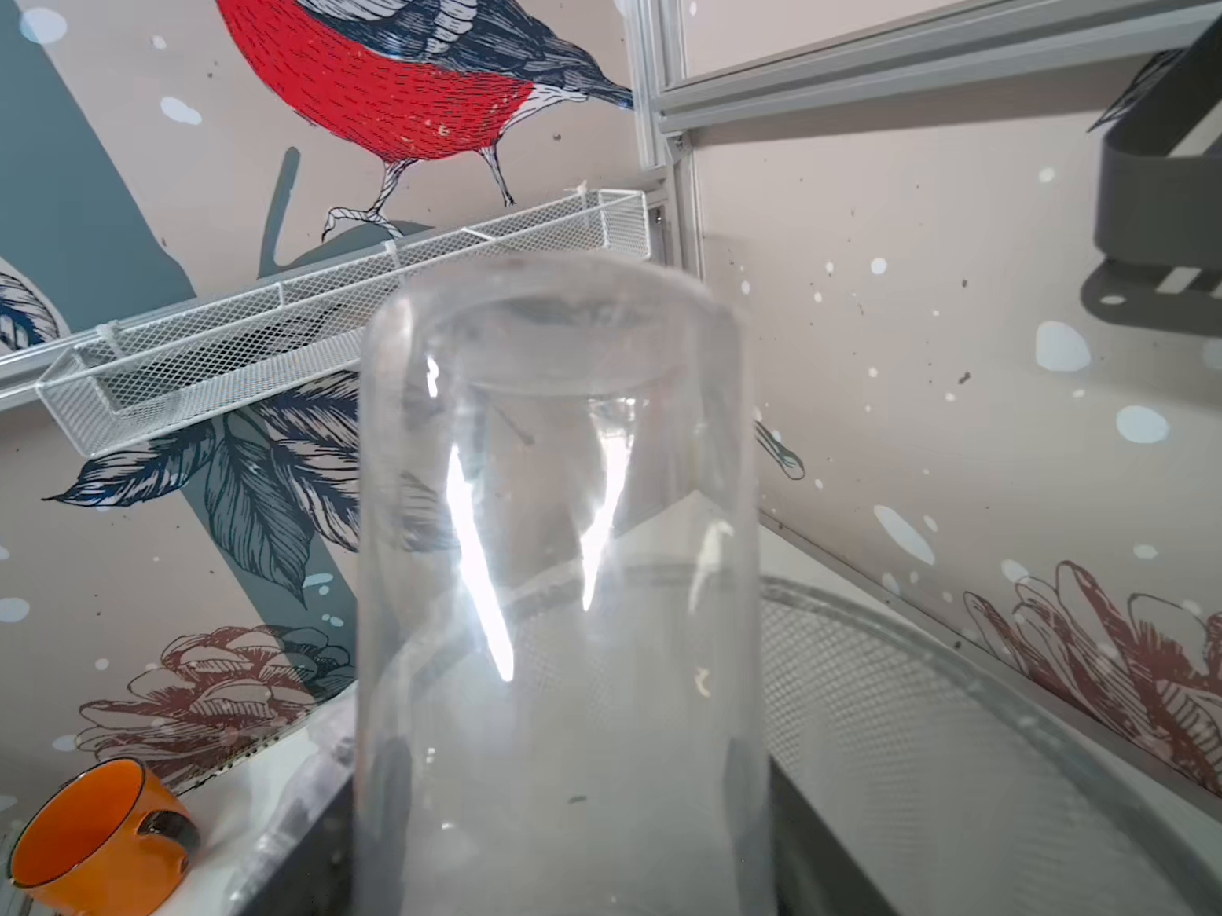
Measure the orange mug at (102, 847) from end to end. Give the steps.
Physical span ≈ 11.5 cm
Edge pixels: (52, 797), (159, 904)
Apparent span = √((159 − 52)² + (904 − 797)²) = 151 px
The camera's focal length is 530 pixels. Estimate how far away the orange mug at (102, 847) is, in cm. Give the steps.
Depth = focal length × physical span ÷ apparent span = 530 × 11.5 ÷ 151 = 40.4 cm
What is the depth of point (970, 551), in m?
0.452
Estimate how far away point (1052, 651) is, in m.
0.419
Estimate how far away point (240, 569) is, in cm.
52.0
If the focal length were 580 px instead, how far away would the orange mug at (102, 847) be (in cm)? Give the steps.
Depth = focal length × physical span ÷ apparent span = 580 × 11.5 ÷ 151 = 44.2 cm
